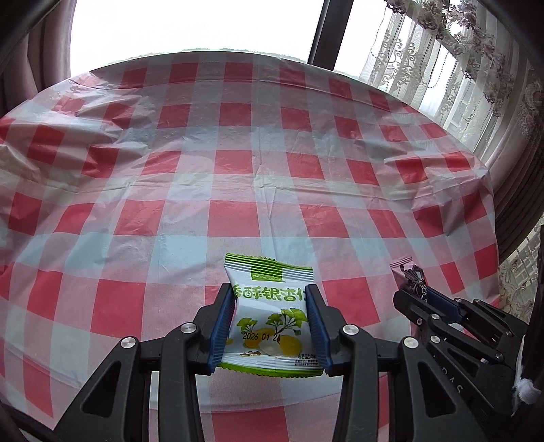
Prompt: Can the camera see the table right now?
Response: yes

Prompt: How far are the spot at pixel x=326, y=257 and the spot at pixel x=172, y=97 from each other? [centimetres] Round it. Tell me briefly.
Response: Somewhere around 38 cm.

